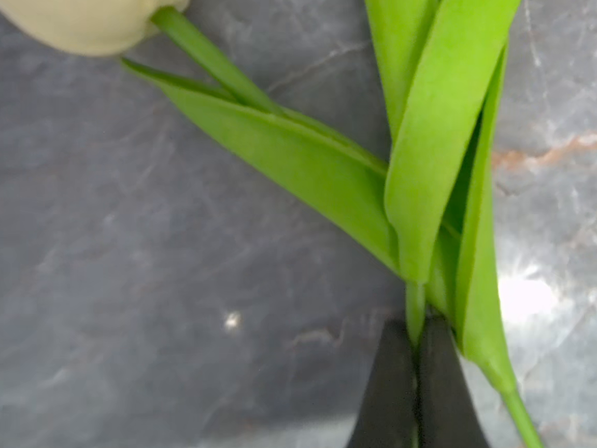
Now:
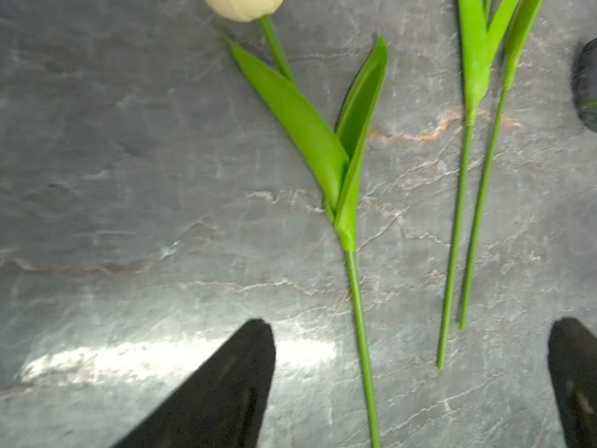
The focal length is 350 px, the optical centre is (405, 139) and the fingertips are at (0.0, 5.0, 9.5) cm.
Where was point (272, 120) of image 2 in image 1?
[291, 205]
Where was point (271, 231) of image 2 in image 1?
[347, 389]
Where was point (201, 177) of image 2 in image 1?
[203, 337]
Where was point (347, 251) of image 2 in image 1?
[502, 391]
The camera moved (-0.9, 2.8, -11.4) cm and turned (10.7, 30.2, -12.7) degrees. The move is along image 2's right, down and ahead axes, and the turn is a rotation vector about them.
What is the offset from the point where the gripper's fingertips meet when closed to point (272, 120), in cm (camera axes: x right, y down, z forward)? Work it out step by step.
In image 1: (291, 205)
Lens distortion: small
Without the rotation = (291, 205) rotated by (-10.7, -30.2, 12.7) degrees = (-37, 256)
Parallax in x = -37 - 272 = -309 px
Pixels from centre = -37 - 405 = -442 px
Depth = (focal length · move right - pixels from centre · move ahead) / parallax = (350 · (-0.9) - (-442) · (-11.4)) / (-309) = (-315 - 5038.8) / (-309) = -5353.8 / (-309) = 17.3 cm
Right of the camera = (x - centre x) · depth / focal length = (272 - 405) · 17.3 / 350 = -6.6 cm
Down from the camera = (y - centre y) · depth / focal length = (120 - 139) · 17.3 / 350 = -0.9 cm
Offset = (right, down, depth) - fingertips = (-6.6, -0.9, 17.3) - (0.0, 5.0, 9.5) = (-6.6, -5.9, 7.8) cm
Between the fingers? no
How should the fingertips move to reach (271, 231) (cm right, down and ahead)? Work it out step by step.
In image 1: (347, 389)
Lens distortion: small
Without the rotation = (347, 389) rotated by (-10.7, -30.2, 12.7) degrees = (-42, 581)
Parallax in y = 581 - 231 = 350 px
Pixels from centre = 581 - 139 = 442 px
Depth = (focal length · move down - pixels from centre · move ahead) / parallax = (350 · 2.8 - 442 · (-11.4)) / 350 = (980 - (-5038.8)) / 350 = 6018.8 / 350 = 17.2 cm
Right of the camera ≈ -6.6 cm
Down from the camera ≈ 4.3 cm
Offset = (right, down, depth) - fingertips = (-6.6, 4.3, 17.2) - (0.0, 5.0, 9.5) = (-6.6, -0.7, 7.7) cm
Between the fingers? no
